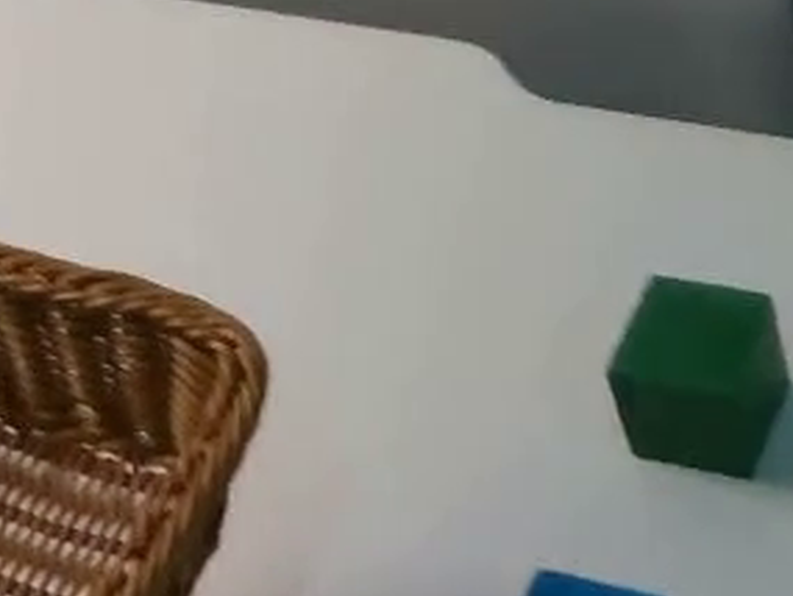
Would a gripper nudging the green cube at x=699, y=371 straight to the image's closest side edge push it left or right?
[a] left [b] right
b

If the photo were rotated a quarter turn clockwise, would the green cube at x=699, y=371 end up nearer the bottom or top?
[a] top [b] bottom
b

